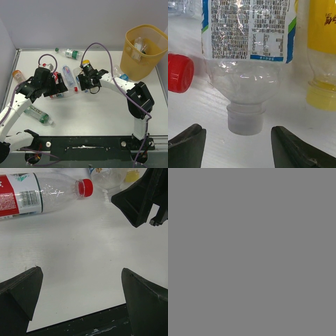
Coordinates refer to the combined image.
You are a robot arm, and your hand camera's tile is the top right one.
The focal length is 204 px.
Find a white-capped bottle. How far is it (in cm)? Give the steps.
Pixel: (247, 72)
Edges: (206, 63), (284, 63)
Span in the image = 284 - 206 = 78 px
Physical span ≈ 5.2 cm
Distance from the camera = focal length · physical span / span in the image = 204 · 5.2 / 78 = 13.6 cm
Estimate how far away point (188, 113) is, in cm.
21.9
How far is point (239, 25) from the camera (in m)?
0.12
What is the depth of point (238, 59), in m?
0.13
